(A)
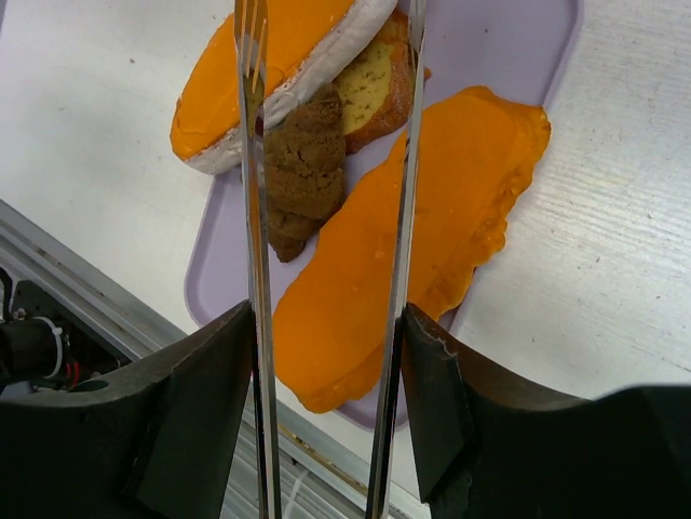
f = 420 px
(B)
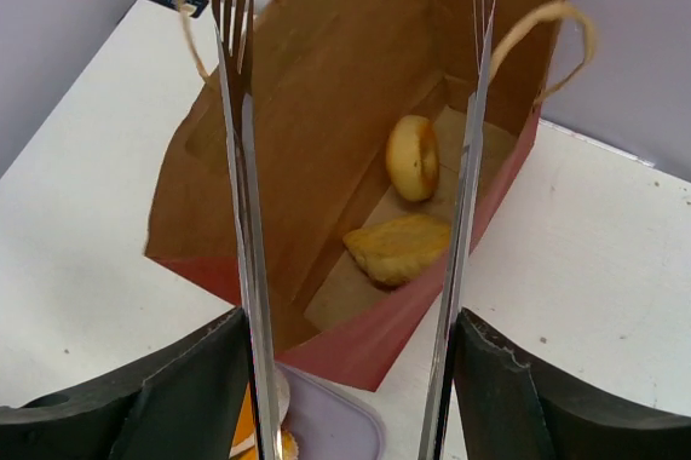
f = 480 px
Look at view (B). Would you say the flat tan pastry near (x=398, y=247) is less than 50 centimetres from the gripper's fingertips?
yes
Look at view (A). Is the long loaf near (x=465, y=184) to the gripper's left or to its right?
right
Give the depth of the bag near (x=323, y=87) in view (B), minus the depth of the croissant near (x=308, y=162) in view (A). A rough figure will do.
10 centimetres
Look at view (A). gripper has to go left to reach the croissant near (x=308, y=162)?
yes
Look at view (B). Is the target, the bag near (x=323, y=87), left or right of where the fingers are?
left
